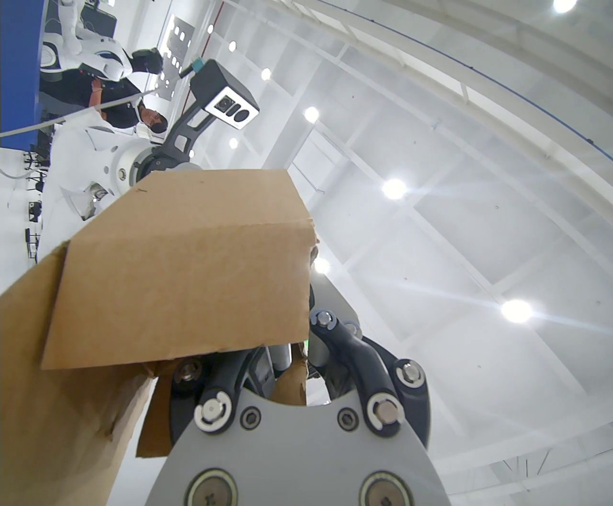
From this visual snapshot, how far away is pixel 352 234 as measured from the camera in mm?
5606

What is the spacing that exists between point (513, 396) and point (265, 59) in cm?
887.3

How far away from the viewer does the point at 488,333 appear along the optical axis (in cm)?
379.4

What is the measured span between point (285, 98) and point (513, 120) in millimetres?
4829

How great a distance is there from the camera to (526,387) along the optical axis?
3189 millimetres

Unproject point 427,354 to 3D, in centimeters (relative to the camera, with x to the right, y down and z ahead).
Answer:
(256.2, 188.7, 443.8)

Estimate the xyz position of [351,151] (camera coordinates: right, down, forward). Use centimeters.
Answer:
(125.9, -253.4, 534.4)

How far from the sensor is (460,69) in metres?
3.542

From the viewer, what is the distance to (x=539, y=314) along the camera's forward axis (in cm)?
344.4

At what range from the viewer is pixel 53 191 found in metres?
0.239

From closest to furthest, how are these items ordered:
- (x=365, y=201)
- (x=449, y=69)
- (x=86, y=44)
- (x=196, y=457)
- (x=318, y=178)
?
(x=196, y=457)
(x=86, y=44)
(x=449, y=69)
(x=365, y=201)
(x=318, y=178)

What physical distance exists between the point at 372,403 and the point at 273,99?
7229 mm

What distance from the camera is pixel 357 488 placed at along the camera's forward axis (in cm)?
4.8

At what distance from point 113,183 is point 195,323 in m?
0.245

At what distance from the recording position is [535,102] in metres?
3.121

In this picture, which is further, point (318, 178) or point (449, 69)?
point (318, 178)

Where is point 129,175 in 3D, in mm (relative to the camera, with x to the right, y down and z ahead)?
(-165, -81, 216)

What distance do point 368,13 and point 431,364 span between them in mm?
6919

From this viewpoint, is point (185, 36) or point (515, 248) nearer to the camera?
point (515, 248)

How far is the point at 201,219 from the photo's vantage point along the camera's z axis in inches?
2.96

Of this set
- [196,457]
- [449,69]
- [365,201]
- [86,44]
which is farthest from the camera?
[365,201]

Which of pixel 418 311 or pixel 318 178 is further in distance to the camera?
pixel 318 178

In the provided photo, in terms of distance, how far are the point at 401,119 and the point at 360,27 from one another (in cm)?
187.3
